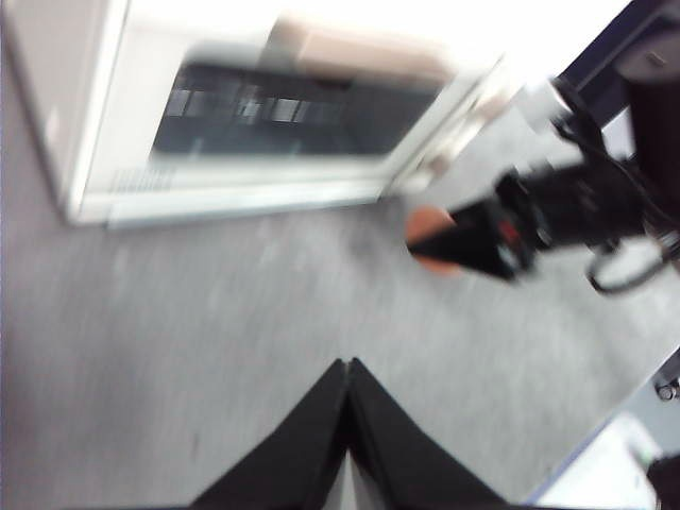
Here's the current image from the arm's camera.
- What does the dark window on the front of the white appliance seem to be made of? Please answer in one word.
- Glass
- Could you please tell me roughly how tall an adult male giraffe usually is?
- An adult male giraffe is usually about 5 to 5.5 metres tall.
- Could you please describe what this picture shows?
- A blurry, tilted view shows a grey surface with a white, oven-like appliance that has a dark window, a round orange object, and a black robotic arm or gripper reaching in from the right.
- The oven @ 244,185 from the surface at 122,41, distance, in m?
- 0.166 m
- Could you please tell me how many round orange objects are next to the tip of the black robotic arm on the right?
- There is one round orange object there.
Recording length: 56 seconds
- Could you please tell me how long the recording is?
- 56 seconds
